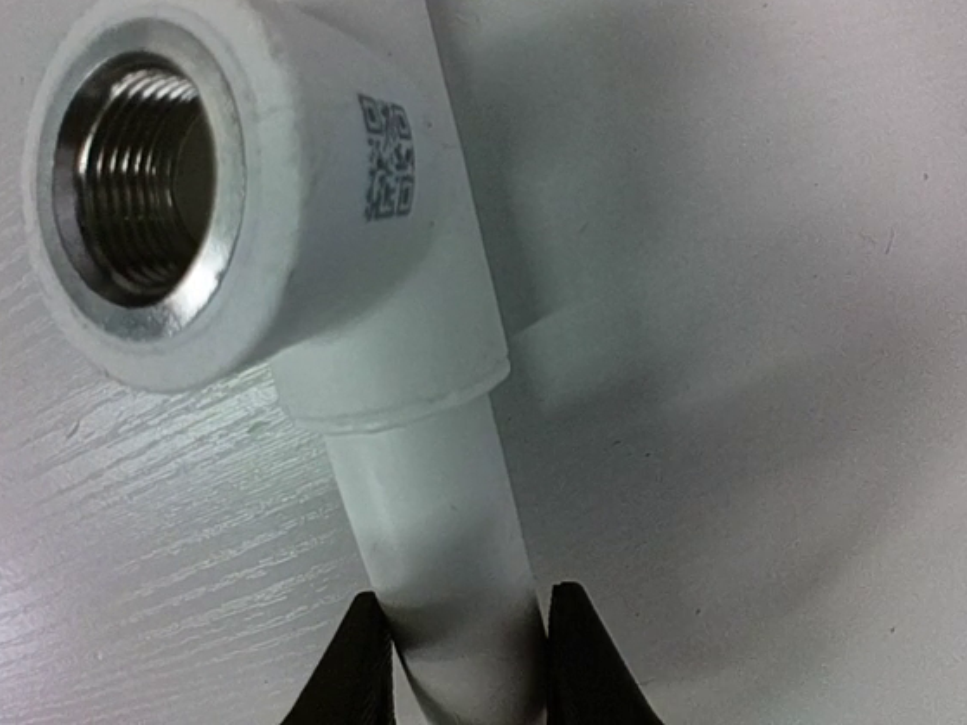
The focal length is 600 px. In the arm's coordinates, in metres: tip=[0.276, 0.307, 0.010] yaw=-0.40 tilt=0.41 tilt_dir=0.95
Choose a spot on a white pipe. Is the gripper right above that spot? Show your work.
White pipe: pixel (440, 535)
Spot straight below the gripper: (483, 609)
Gap right in the picture ≈ -0.007 m
Gap up in the picture ≈ 0.021 m
Picture right, in the arm's axes = (cos(yaw), sin(yaw)) = (cos(-0.40), sin(-0.40)) = (0.921, -0.389)
Picture up, in the arm's axes = (-sin(yaw), cos(yaw)) = (0.389, 0.921)
Move = gap right × picture right + gap up × picture up = -0.007 × (0.921, -0.389) + 0.021 × (0.389, 0.921) = (0.002, 0.022) m
Target = tip + move = (0.276, 0.307) + (0.002, 0.022) = (0.278, 0.329) m
Distance to move = √(0.002² + 0.022²) = 0.022 m
Lined up (within 0.02 m)? 0.022 ≥ 0.02, so no
